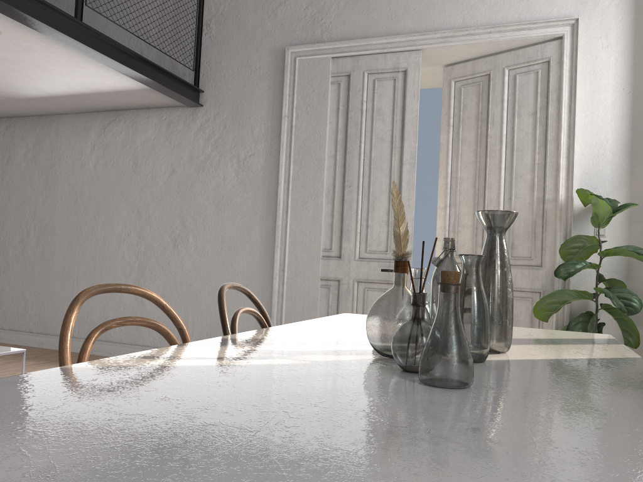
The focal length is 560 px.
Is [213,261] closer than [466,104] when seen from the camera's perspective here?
No

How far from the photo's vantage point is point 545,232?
419 centimetres

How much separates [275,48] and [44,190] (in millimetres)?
2943

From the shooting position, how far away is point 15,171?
6093mm

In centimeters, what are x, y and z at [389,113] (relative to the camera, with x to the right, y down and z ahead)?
(57, -111, 468)

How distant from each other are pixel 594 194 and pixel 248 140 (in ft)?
9.51

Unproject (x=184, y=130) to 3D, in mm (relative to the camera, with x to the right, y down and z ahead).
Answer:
(-1310, -1109, 5340)

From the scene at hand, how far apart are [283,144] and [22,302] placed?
3386mm

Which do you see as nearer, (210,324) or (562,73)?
(562,73)

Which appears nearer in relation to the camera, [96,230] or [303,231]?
[303,231]

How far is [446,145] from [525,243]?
112 cm

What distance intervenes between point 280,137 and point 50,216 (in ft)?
9.06

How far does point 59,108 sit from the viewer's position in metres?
5.67

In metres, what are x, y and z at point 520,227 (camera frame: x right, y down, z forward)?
(1.56, -0.14, 4.36)

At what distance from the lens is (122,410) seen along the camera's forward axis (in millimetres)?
752

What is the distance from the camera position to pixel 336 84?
15.9ft

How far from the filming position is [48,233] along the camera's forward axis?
5.88 meters

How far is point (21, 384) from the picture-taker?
87cm

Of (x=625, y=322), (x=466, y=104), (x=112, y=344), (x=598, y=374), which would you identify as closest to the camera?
(x=598, y=374)

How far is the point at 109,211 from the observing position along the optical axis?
561cm

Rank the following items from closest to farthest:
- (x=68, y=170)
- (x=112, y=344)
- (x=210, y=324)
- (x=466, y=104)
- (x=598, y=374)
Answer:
(x=598, y=374), (x=466, y=104), (x=210, y=324), (x=112, y=344), (x=68, y=170)

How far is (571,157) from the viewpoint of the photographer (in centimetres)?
409

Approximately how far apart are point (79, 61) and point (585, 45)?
3.81 m
